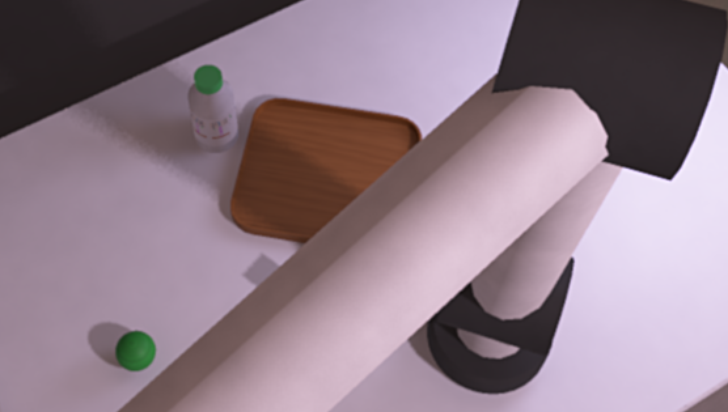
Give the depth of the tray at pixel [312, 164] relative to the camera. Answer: 45.6 inches.
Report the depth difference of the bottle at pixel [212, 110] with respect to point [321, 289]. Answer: 23.1 inches.
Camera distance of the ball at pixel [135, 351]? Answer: 39.6 inches.
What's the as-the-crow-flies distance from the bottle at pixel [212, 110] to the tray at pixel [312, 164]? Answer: 5.3 inches.
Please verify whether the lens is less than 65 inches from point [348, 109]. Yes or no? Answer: Yes.
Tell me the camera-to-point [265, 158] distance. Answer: 45.7 inches.
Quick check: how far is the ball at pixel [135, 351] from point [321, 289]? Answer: 21.6 inches.
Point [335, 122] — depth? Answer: 46.8 inches.
